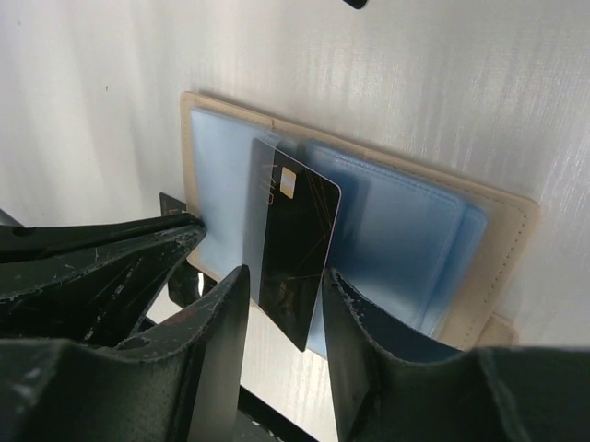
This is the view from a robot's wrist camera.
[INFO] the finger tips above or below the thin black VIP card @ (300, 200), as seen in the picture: below
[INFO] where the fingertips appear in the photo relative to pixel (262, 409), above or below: above
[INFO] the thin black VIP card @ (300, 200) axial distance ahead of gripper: 2 centimetres
